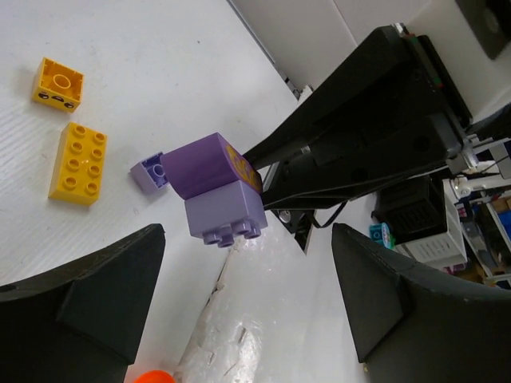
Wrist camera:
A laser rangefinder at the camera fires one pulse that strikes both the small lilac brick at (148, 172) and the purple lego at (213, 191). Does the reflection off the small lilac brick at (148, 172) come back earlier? no
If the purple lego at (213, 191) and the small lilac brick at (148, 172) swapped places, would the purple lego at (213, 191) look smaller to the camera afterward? yes
